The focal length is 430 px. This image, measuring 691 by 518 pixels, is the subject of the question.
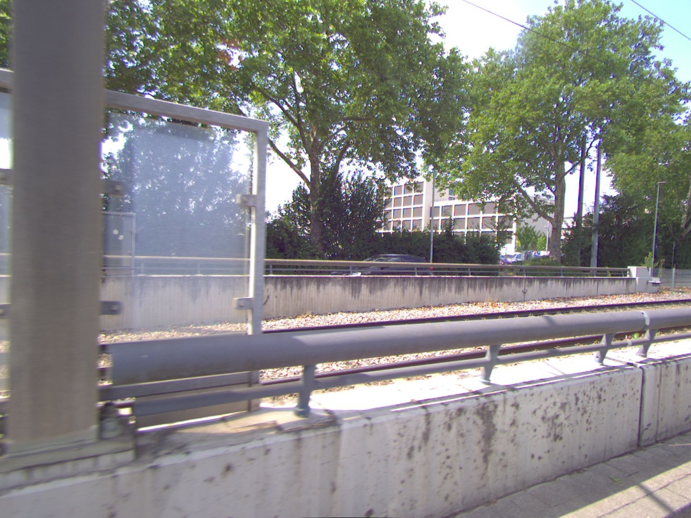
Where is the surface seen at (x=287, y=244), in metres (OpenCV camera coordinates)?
(-3.00, -0.71, 22.07)

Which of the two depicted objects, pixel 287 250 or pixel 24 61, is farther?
pixel 287 250

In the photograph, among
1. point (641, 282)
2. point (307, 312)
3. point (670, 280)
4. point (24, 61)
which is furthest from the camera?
point (670, 280)

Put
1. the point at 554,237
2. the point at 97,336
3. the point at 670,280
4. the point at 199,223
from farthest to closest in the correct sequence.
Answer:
the point at 554,237 > the point at 670,280 > the point at 97,336 > the point at 199,223

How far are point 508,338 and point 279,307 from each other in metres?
5.47

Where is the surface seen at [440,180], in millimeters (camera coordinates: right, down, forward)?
(8116, -6442, 36221)

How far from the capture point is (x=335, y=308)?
1159cm

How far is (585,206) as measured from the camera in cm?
4056

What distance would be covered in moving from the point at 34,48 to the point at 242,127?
781 mm

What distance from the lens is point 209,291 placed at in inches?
72.9

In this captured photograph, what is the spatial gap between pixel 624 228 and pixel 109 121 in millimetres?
44148

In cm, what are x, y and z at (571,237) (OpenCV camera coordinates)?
(1868, -168, 3492)

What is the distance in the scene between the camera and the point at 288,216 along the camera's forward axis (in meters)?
22.9

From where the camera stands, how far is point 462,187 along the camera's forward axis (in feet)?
112

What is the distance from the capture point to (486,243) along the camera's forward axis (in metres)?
29.3

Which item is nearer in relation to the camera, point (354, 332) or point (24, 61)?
point (24, 61)

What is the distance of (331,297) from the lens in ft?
38.0

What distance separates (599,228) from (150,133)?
41.7 meters

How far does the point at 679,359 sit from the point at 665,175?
155ft

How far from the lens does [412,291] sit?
13079mm

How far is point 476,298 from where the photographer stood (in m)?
14.2

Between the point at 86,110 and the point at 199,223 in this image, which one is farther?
the point at 199,223

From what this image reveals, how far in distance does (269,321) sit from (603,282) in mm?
16002
